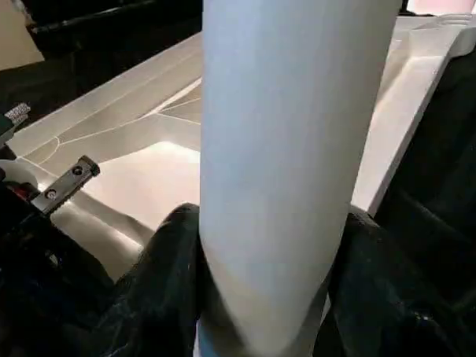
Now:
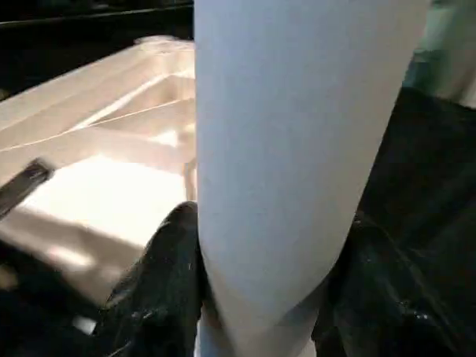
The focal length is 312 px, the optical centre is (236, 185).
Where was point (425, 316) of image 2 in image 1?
on the gripper
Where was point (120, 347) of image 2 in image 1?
on the gripper
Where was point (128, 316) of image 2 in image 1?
on the gripper
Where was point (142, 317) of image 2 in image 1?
on the gripper
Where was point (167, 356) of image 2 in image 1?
on the gripper
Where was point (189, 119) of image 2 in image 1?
hidden
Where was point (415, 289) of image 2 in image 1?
on the gripper
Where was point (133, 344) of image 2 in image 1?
on the gripper
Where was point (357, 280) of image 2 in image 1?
on the gripper
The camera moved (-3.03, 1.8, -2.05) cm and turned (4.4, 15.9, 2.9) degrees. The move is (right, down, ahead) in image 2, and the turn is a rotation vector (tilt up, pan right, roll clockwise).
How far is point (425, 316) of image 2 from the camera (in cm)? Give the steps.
Match in image 1: it moves with the camera, so can't triangulate
Depth by eye ≈ 5.2 cm
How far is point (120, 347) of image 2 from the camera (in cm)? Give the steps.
Match in image 1: it moves with the camera, so can't triangulate
Depth by eye ≈ 4.6 cm
